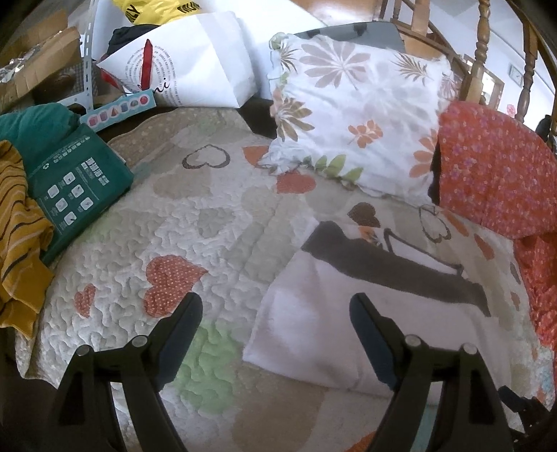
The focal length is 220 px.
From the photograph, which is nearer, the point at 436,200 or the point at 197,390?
the point at 197,390

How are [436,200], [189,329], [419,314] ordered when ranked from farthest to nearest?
[436,200] > [419,314] > [189,329]

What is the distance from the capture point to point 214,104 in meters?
0.557

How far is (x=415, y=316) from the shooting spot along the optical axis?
0.245 m

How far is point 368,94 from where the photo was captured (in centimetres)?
40.2

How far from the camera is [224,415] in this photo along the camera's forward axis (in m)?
0.151

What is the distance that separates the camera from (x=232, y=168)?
450 mm

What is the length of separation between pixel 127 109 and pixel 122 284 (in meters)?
0.436

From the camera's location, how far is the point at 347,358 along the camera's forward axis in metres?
0.212

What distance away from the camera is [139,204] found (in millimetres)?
327

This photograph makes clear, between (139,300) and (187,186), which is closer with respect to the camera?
(139,300)

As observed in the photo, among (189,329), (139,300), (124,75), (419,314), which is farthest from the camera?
(124,75)

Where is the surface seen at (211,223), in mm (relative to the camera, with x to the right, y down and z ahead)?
(-104, -5, 334)

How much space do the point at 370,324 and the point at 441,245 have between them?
43.5cm

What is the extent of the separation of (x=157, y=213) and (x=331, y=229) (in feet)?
0.928

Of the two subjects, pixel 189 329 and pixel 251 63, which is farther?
pixel 251 63

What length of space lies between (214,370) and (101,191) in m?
0.334

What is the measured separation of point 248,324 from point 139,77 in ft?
2.014

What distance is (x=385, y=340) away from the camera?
0.222 feet

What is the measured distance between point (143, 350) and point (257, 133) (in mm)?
653

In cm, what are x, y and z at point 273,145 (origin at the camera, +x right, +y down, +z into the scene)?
(-1.1, -19.9, 51.8)

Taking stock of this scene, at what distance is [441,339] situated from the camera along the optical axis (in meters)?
0.218

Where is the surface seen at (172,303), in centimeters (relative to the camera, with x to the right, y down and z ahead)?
(-12.4, 9.0, 22.6)
